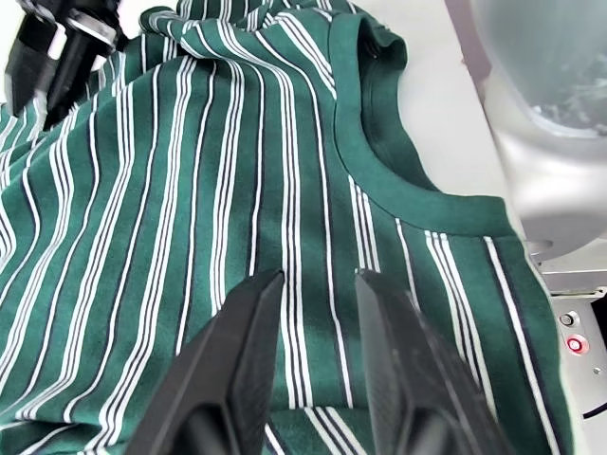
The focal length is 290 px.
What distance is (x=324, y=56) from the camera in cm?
18.8

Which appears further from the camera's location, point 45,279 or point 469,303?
point 45,279

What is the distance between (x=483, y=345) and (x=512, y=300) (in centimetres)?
2.3

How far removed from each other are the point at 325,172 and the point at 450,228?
0.072m

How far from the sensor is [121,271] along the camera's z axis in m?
0.161

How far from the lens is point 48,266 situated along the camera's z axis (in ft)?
0.559

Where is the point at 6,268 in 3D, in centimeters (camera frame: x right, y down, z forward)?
(-19.2, 1.3, 17.8)

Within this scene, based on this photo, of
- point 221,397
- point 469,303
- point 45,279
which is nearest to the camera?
point 221,397

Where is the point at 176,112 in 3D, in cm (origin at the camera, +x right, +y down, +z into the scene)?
(-9.1, -9.2, 19.4)

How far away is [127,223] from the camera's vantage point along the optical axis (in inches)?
6.81

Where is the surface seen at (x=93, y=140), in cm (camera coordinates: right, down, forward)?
(-14.6, -7.2, 19.2)

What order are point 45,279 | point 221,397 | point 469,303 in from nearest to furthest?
point 221,397
point 469,303
point 45,279

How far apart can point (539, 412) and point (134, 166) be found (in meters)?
0.246

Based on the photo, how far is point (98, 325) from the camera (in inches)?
5.92

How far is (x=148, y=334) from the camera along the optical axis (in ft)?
0.473

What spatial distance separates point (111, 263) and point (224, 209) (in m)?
0.072

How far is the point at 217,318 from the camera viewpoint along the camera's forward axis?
0.069 metres

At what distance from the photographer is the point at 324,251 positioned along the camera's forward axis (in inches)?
5.65

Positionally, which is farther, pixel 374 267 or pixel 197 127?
pixel 197 127

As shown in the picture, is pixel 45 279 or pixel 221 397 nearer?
pixel 221 397

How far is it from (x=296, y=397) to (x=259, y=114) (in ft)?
0.542

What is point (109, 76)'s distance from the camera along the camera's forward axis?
21.1 cm

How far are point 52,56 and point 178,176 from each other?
0.142 m
